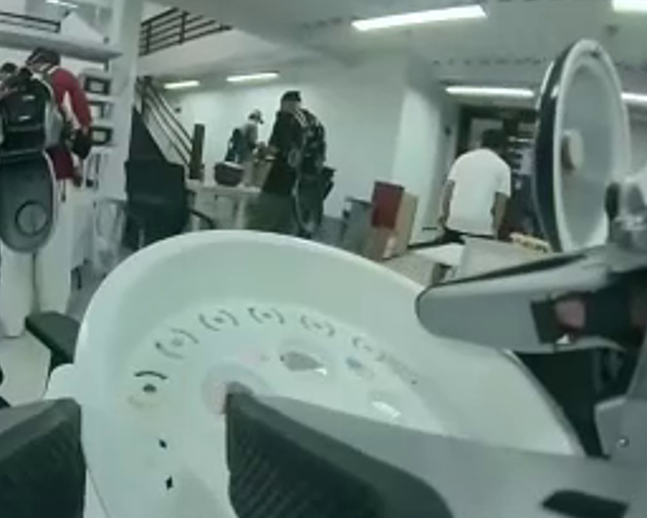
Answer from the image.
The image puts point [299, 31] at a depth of 459 centimetres.
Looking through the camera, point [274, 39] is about 440 centimetres away.
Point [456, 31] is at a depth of 431 centimetres.
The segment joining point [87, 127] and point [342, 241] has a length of 446 centimetres.
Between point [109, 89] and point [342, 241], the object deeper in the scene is point [342, 241].
